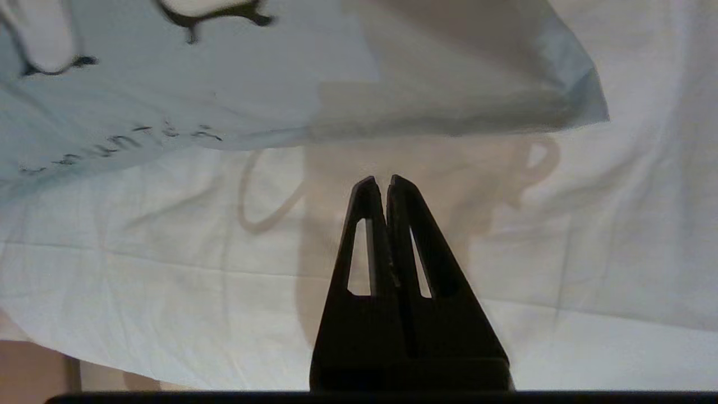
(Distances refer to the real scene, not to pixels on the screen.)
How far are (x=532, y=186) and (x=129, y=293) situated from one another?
34.7cm

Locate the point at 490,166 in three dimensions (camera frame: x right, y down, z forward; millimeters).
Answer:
(76, -22, 209)

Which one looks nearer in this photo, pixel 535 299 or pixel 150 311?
pixel 535 299

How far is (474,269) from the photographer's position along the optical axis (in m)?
0.212

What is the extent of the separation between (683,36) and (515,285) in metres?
0.151

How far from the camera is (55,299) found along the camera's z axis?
0.374 m

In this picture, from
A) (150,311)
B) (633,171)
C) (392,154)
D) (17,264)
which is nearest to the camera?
(633,171)

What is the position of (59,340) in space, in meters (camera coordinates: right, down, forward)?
(-0.321, 0.146, 0.380)

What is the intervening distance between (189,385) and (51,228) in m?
0.226

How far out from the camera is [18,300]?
0.400m

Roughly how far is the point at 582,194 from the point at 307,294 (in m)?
0.184

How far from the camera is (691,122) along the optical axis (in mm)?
175

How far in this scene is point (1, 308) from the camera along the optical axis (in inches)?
16.32

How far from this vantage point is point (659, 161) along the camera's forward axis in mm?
179

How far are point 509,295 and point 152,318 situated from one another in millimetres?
297

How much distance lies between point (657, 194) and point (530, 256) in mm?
68

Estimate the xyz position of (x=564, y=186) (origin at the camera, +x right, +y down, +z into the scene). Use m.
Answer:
(0.111, -0.010, 0.195)

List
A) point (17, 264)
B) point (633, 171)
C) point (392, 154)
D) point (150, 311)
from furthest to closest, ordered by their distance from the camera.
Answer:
1. point (17, 264)
2. point (150, 311)
3. point (392, 154)
4. point (633, 171)

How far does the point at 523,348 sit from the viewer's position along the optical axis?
0.660 ft

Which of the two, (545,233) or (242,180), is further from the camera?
(242,180)

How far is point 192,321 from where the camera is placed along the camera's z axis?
300mm

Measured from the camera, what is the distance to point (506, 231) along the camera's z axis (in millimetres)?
206
